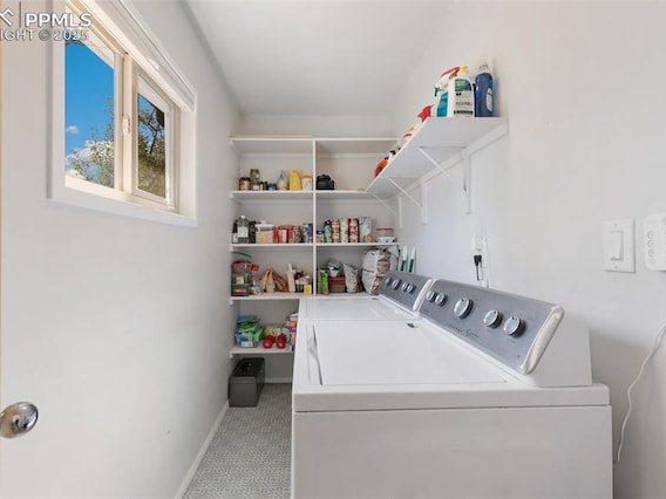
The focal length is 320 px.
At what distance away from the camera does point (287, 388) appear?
2867mm

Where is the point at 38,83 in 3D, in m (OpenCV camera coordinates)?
(-0.72, -0.40, 0.76)

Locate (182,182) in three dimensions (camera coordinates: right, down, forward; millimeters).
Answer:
(-855, -382, 1802)

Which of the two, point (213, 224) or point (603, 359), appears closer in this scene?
point (603, 359)

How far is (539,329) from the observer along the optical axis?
70cm

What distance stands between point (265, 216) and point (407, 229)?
1.31m

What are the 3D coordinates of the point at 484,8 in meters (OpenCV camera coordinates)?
(0.61, -0.97, 1.34)

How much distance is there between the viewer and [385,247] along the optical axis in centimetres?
284

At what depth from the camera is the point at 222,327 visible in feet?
7.80

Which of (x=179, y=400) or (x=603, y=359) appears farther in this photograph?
(x=179, y=400)

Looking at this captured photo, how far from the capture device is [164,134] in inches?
68.3

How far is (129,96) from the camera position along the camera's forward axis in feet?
4.41

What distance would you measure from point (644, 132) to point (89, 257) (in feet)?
4.66

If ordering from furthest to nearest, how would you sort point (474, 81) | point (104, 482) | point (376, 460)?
point (474, 81)
point (104, 482)
point (376, 460)

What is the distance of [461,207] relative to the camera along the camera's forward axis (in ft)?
5.09

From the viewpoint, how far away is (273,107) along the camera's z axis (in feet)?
9.32

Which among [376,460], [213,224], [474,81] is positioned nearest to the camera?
[376,460]

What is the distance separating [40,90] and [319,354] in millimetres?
968

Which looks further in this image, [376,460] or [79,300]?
[79,300]

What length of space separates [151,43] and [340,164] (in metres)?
1.94

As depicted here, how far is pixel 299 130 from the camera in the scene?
9.94ft

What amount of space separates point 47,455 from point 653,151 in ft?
5.06

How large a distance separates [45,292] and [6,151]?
334 mm
